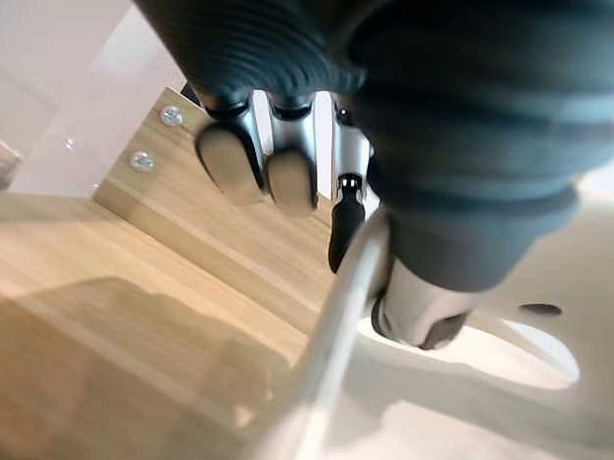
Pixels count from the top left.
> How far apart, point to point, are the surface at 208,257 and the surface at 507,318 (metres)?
0.124 metres
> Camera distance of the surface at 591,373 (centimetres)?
12.6 centimetres
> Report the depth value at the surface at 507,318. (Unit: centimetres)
9.5 centimetres
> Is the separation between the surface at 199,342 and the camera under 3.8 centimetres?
no
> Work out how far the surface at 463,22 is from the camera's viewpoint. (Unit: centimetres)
4.2 centimetres
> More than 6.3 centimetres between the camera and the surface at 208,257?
yes
